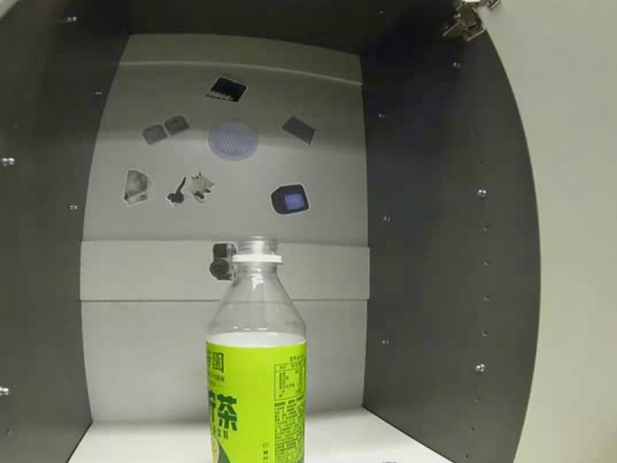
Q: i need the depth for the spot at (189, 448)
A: 290 millimetres.
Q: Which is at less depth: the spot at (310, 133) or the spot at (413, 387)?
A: The spot at (413, 387).
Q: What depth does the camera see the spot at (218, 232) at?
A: 433 millimetres.
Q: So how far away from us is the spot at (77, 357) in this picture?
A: 322 millimetres.
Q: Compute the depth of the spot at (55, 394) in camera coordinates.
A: 238 millimetres.
